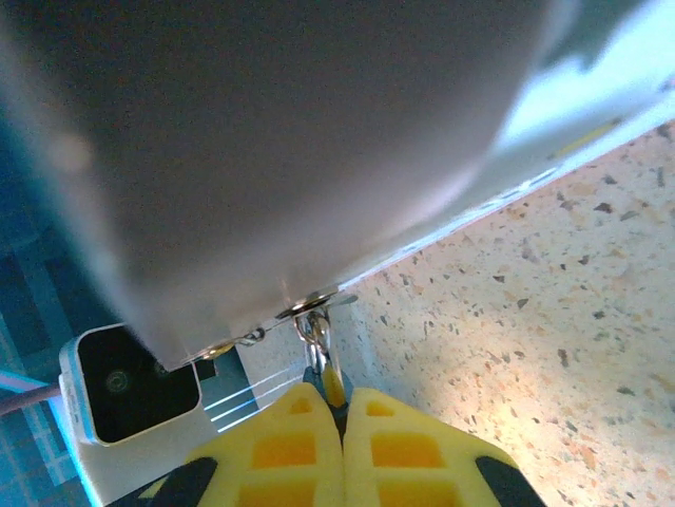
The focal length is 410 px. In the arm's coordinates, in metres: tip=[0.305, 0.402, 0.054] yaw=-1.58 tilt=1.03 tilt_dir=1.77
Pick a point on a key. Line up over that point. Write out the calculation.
Key: pixel (332, 386)
Spot straight below the gripper: (471, 338)
Offset right in the image ≈ -0.001 m
Offset up in the image ≈ 0.009 m (as if seen from straight overhead; perspective puts the point's pixel below the landing spot)
Image right, in the arm's axes = (cos(yaw), sin(yaw)) = (cos(-1.58), sin(-1.58)) = (-0.009, -1.000)
Image up, in the arm's axes = (-sin(yaw), cos(yaw)) = (1.000, -0.009)
Move = offset right * image right + offset up * image up = -0.001 * (-0.009, -1.000) + 0.009 * (1.000, -0.009) = (0.009, 0.001) m
New position = tip + move = (0.305, 0.402) + (0.009, 0.001) = (0.314, 0.403) m
Distance to move = sqrt(0.009^2 + 0.001^2) = 0.009 m
Lined up already (within 0.02 m)? 0.009 < 0.02, so yes
